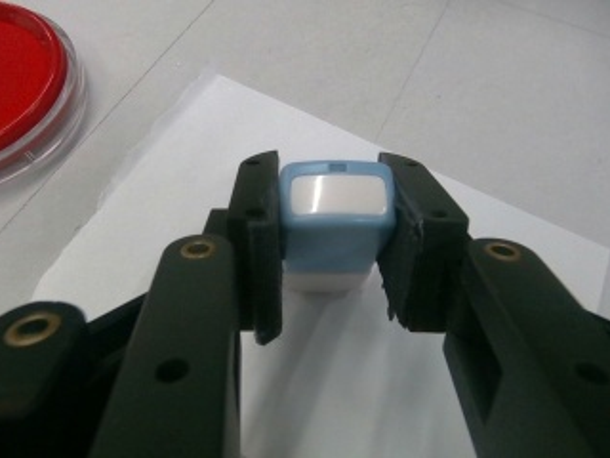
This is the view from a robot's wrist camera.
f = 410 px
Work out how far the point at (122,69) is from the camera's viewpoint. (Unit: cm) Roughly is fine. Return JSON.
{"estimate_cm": 16}
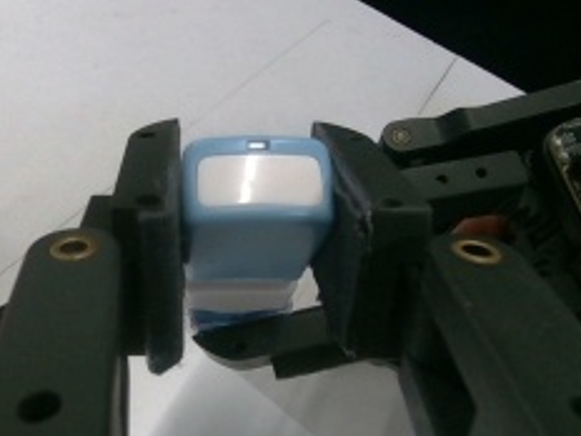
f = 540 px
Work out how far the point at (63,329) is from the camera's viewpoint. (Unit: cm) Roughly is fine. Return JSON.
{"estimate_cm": 6}
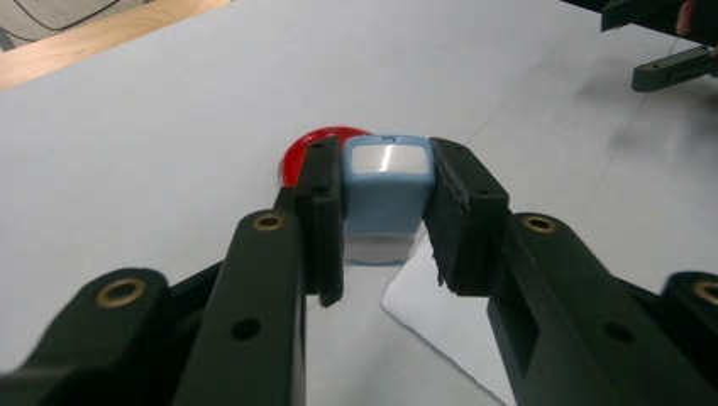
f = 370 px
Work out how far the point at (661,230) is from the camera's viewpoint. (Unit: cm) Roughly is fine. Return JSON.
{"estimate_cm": 23}
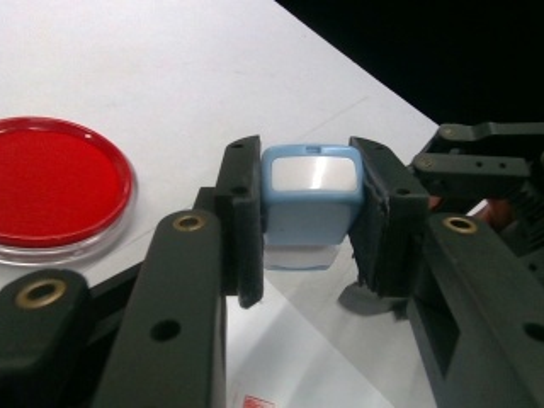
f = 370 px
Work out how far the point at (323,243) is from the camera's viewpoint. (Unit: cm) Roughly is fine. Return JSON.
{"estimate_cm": 11}
